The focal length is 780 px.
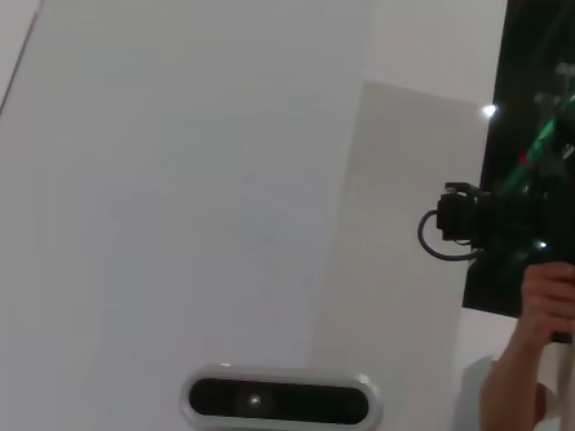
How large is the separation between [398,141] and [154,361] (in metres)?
1.23

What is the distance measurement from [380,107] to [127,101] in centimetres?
114.5

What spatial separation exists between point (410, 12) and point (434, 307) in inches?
30.76

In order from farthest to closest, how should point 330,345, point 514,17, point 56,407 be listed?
1. point 514,17
2. point 330,345
3. point 56,407

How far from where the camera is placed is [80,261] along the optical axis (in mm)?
853

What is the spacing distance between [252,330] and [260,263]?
7.5 centimetres

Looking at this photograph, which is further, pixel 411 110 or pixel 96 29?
pixel 411 110

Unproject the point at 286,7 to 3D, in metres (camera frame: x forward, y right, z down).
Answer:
(0.970, -0.001, -0.255)

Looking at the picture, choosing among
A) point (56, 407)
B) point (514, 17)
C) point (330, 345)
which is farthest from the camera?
point (514, 17)

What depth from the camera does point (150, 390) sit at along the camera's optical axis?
0.83 metres

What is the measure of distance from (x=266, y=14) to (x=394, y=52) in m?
1.10

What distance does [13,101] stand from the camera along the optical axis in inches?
34.77

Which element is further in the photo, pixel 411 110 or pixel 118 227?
pixel 411 110

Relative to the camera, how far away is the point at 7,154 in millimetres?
870

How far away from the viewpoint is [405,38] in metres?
2.03

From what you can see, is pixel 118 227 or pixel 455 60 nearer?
pixel 118 227

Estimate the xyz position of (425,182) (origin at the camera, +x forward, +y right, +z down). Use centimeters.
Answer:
(190.6, 33.6, -8.0)

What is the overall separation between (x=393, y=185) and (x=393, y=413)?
543mm

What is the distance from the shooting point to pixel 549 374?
103.3 centimetres

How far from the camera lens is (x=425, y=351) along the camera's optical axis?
1781 millimetres

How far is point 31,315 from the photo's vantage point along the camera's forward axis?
2.736 ft

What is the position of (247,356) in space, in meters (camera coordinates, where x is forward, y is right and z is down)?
(0.844, -0.043, 0.152)

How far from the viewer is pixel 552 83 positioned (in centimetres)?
468.0
